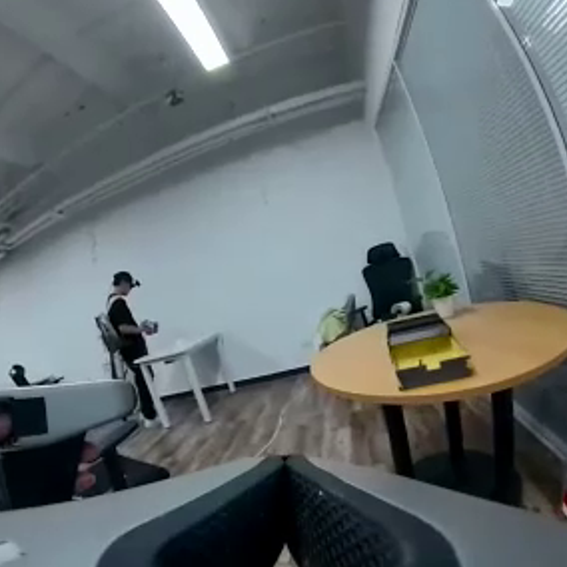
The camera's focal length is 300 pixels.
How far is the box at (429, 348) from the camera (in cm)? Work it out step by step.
True size: about 20.2 cm
Endpoints: (392, 357), (455, 343)
Size in the image = sqrt((455 - 392)^2 + (357 - 343)^2) = 65 px
Distance = focal length * true size / size in the image = 300 * 20.2 / 65 = 93.2 cm
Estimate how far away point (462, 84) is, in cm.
111.8
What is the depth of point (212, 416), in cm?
279.4
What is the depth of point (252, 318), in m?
3.416
